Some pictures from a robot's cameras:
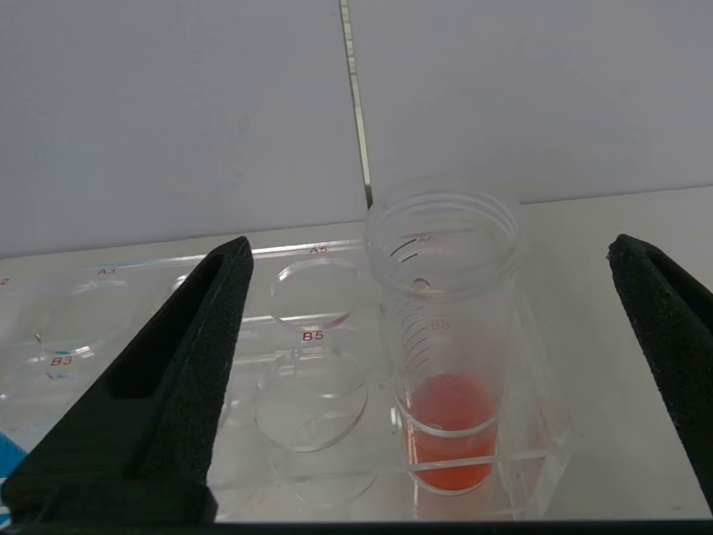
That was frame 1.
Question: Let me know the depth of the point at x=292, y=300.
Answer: approximately 0.245 m

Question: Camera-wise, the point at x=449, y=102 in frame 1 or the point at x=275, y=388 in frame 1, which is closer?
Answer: the point at x=275, y=388 in frame 1

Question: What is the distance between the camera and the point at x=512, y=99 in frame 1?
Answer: approximately 0.242 m

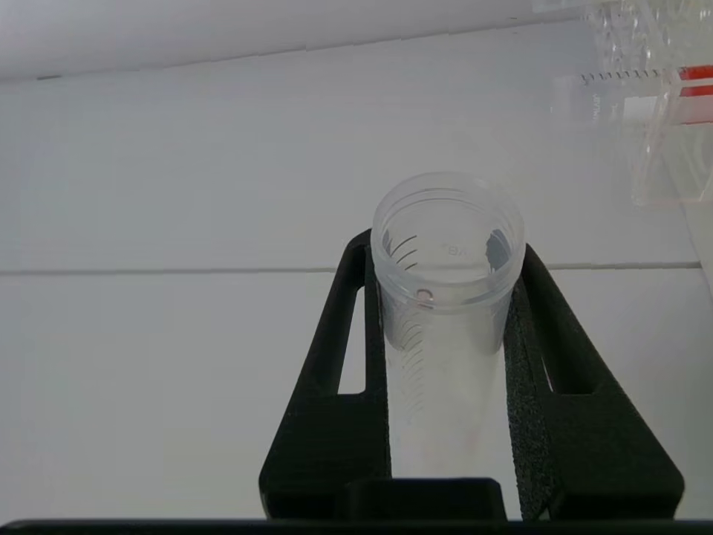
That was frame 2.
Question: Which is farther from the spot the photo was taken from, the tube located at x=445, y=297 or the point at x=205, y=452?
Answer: the point at x=205, y=452

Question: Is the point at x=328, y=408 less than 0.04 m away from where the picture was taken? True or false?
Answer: false

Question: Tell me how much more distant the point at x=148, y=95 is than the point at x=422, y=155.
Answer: approximately 0.154 m

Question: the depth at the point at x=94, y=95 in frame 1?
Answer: approximately 0.241 m

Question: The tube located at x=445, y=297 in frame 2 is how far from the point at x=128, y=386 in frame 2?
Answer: approximately 0.365 m

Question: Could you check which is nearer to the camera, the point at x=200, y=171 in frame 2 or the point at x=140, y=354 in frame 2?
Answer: the point at x=140, y=354 in frame 2

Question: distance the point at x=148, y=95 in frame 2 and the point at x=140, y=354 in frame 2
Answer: approximately 0.375 m

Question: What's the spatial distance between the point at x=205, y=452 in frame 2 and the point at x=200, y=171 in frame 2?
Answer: approximately 0.297 m

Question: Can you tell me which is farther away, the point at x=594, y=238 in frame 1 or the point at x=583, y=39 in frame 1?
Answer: the point at x=594, y=238 in frame 1

